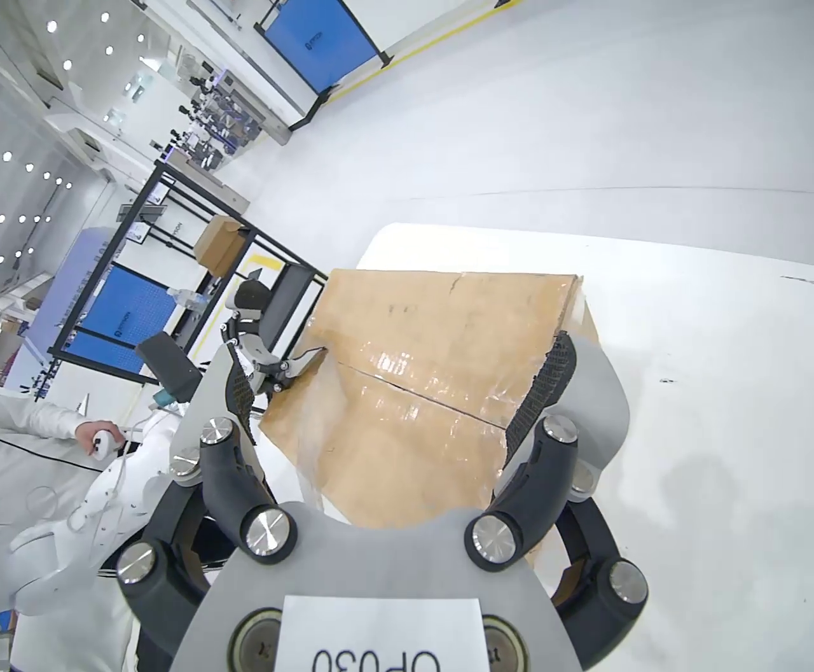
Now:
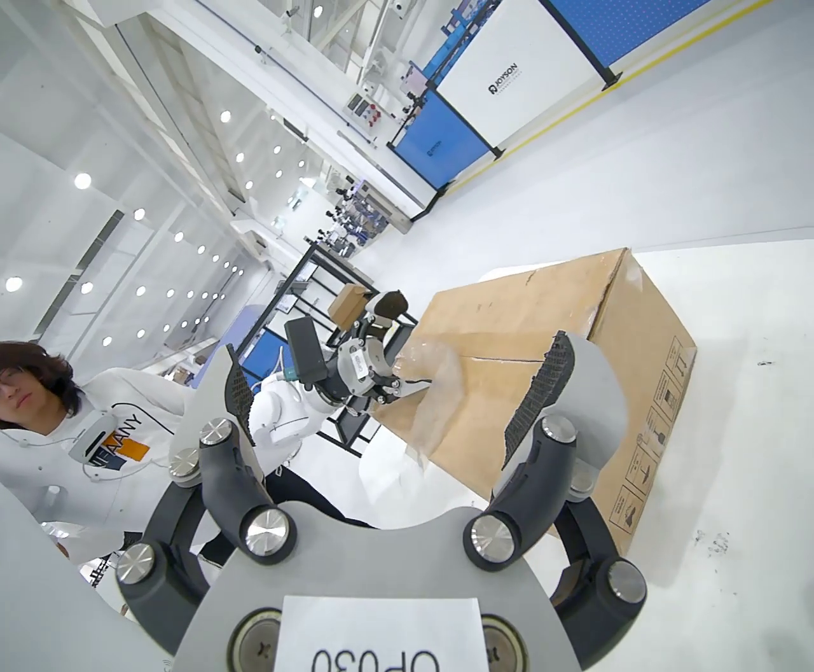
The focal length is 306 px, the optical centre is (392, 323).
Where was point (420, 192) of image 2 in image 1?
[298, 94]
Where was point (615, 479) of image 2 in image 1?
hidden
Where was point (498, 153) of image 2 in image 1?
[386, 59]
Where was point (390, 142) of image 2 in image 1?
[259, 24]
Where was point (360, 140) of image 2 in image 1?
[219, 16]
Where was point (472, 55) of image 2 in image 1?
out of view
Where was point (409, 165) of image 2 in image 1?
[283, 57]
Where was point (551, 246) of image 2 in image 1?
[446, 182]
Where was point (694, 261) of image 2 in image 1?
[608, 257]
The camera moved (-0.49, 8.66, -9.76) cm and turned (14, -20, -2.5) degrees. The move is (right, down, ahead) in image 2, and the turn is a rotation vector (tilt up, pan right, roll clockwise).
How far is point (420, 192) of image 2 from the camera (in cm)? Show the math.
Match in image 1: (298, 94)
Lens distortion: small
Corrected for the turn = (298, 94) rotated by (-14, 20, 2.5) degrees = (420, 199)
Disparity in y = 199 − 192 = 7 px, too small to triangulate
Depth ≈ 481.6 cm
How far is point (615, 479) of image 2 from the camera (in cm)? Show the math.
Match in image 1: hidden, so can't triangulate
Depth ≈ 24.0 cm
